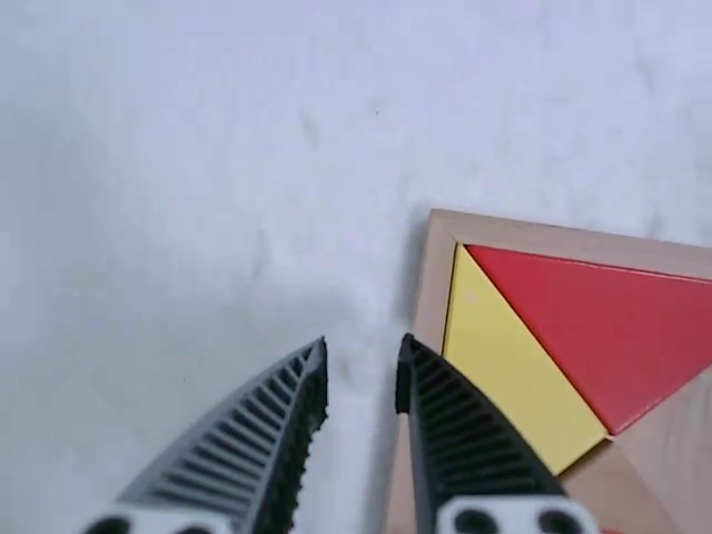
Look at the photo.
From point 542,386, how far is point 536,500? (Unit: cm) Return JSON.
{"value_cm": 7.1}
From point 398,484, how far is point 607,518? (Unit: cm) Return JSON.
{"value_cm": 5.9}
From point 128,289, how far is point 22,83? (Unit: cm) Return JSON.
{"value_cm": 8.4}
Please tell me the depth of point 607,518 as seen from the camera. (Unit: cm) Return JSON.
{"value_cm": 14.0}
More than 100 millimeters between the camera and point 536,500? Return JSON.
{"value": false}
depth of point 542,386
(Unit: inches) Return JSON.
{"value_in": 5.7}
